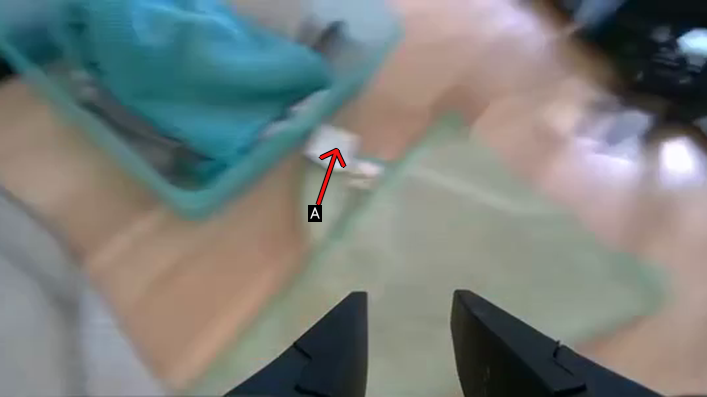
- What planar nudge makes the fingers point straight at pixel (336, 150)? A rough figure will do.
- Left 39mm, up 1mm.
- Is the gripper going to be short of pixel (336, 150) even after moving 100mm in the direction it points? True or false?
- True.
